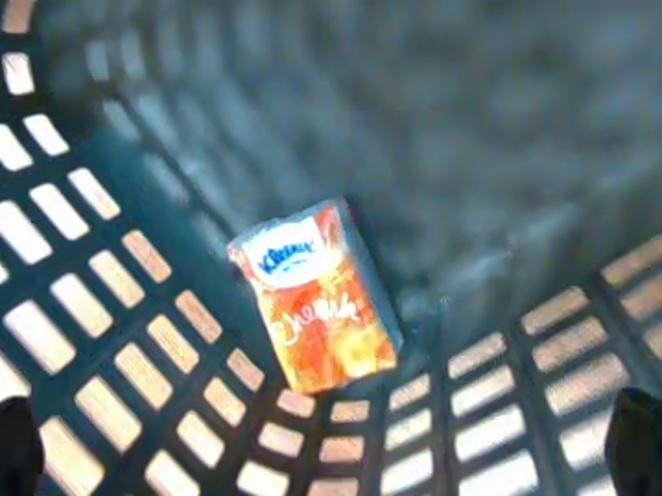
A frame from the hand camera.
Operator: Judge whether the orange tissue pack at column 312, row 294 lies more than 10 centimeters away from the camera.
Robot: Yep
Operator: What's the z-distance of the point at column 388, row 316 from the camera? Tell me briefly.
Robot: The camera is 26.4 centimeters from the point at column 388, row 316.
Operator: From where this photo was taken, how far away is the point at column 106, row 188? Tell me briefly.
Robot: That's 26.3 centimeters.
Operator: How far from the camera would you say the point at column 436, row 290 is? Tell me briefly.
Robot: It's 26.9 centimeters away.
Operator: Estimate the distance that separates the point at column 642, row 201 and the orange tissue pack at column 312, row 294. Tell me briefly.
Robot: About 13.8 centimeters, straight-line.
